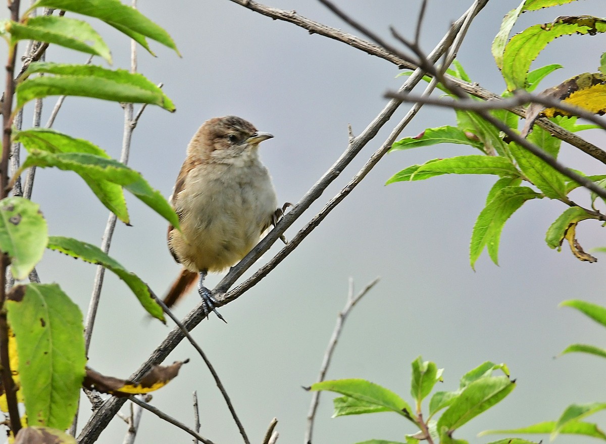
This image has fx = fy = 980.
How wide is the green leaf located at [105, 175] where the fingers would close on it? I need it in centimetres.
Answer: 2.3
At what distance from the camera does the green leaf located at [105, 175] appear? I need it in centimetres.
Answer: 45.7
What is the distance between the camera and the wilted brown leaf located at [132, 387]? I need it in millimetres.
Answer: 490
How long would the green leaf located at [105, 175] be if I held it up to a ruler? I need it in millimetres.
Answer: 75
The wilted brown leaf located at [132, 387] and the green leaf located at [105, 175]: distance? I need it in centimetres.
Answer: 10.9
